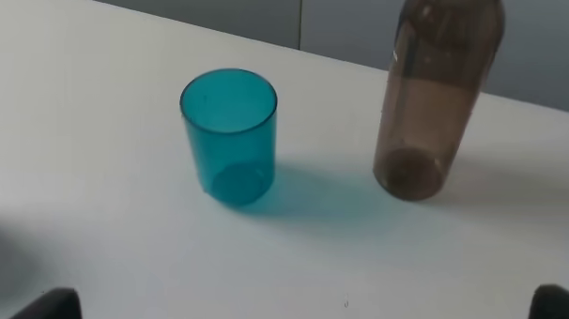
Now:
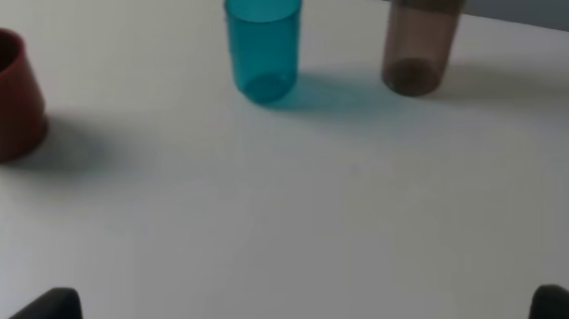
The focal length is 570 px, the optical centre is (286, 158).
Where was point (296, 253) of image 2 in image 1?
out of view
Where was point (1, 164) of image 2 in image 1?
out of view
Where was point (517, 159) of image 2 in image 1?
out of view
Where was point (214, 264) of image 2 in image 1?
out of view
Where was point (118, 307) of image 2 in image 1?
out of view
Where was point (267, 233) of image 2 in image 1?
out of view
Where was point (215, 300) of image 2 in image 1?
out of view
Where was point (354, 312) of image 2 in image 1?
out of view
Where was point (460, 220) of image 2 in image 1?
out of view
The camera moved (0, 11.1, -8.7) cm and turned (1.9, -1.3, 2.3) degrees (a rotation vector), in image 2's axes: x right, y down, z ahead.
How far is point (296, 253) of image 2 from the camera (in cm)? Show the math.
In image 1: out of view, so can't triangulate
Depth by eye ≈ 35.6 cm
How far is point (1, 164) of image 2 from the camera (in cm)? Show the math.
In image 1: out of view, so can't triangulate
Depth by eye ≈ 40.5 cm
